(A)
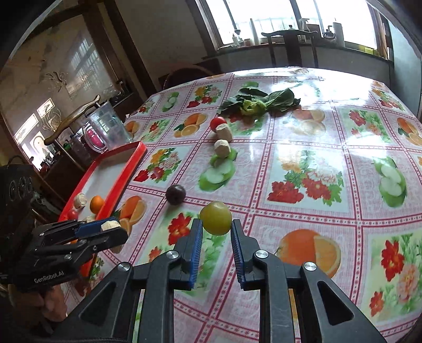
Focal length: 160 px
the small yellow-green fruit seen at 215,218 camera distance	119 millimetres
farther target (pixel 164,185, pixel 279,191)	Pixel 164,185
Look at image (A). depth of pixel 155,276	61 millimetres
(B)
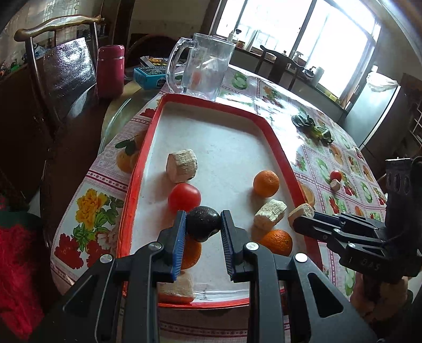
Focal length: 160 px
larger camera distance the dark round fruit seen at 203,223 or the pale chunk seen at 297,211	The pale chunk
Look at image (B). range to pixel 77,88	378 millimetres
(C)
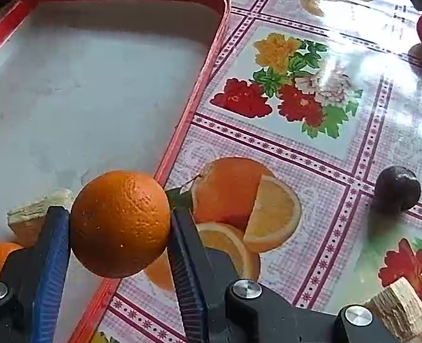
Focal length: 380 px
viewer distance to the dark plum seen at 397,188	188 millimetres
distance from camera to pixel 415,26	279 millimetres
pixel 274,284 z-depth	186 millimetres
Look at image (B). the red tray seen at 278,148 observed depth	267 millimetres
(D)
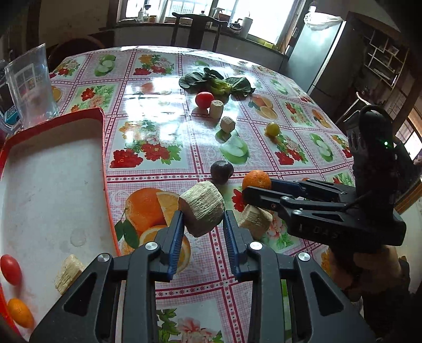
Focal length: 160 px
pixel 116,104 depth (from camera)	241 millimetres
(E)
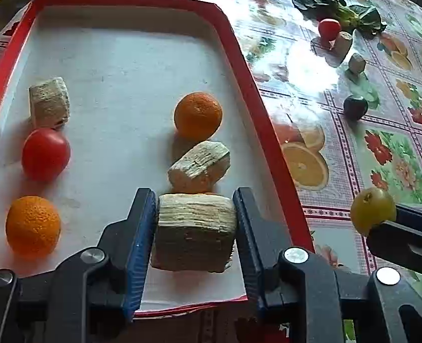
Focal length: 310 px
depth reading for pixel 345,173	256 millimetres
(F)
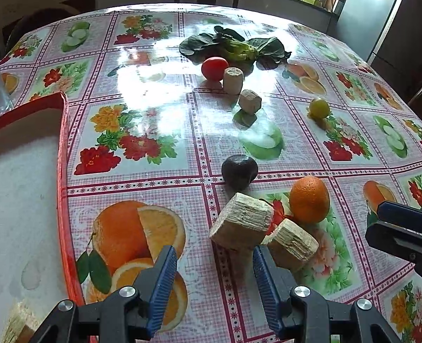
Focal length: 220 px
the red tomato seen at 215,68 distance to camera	234 millimetres
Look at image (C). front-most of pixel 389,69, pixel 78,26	Pixel 389,69
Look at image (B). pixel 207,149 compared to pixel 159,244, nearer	Pixel 159,244
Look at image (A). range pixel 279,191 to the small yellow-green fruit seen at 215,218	96 millimetres
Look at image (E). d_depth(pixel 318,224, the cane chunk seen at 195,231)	110 millimetres
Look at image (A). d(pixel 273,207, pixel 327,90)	311 millimetres
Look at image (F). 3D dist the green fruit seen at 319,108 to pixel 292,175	115 millimetres
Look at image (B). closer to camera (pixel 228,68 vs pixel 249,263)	Pixel 249,263
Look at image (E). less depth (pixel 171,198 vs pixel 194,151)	Pixel 171,198
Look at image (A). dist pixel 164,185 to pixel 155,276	197 millimetres
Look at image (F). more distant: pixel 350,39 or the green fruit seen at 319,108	Pixel 350,39
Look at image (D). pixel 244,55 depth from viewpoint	1268 millimetres
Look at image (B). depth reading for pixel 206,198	184 millimetres
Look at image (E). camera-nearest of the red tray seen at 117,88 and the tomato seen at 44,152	The tomato
